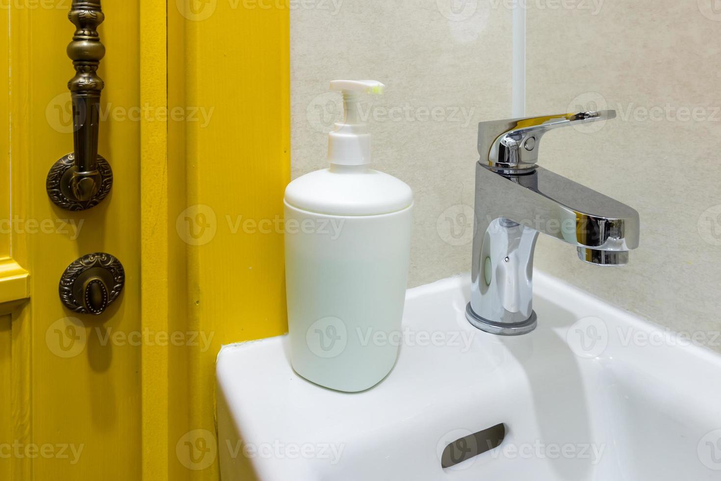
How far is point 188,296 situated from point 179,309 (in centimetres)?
2

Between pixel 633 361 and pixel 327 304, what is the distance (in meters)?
0.29

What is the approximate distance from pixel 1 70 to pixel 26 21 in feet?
0.15

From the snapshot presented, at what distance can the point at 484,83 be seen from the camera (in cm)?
53

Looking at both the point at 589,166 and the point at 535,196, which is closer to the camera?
the point at 535,196

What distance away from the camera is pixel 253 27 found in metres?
0.40

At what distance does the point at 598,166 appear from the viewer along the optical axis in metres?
0.49

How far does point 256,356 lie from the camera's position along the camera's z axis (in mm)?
423

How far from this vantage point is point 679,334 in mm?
444

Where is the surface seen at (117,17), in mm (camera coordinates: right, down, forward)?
(-210, -193, 405)

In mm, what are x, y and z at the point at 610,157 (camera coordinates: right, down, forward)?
(254, -84, 476)

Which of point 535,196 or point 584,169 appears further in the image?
point 584,169

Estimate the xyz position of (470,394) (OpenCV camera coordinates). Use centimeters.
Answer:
(9, 13, 39)

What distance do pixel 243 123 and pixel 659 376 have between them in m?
0.43

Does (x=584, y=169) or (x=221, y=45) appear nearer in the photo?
(x=221, y=45)

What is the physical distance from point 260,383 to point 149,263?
15 cm

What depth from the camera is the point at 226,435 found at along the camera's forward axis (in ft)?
1.29

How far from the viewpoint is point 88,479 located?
0.45 m

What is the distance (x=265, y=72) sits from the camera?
0.41 m

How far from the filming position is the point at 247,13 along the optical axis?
0.39 meters

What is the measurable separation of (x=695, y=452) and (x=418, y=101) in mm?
395
